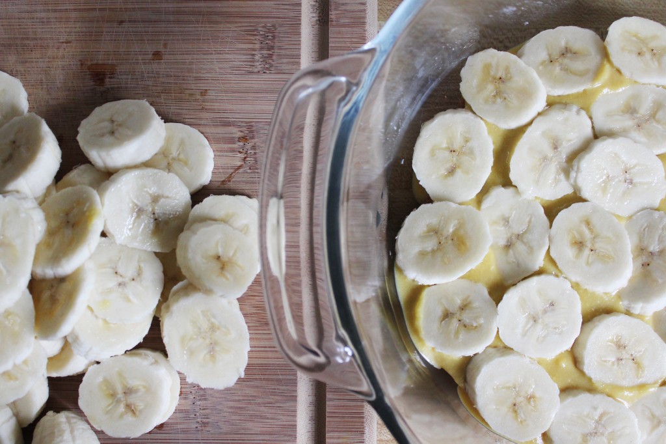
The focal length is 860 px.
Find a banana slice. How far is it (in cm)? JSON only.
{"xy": [204, 336], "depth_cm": 27.0}
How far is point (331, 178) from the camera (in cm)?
23.7
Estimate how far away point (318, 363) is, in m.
0.240
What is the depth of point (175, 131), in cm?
28.2
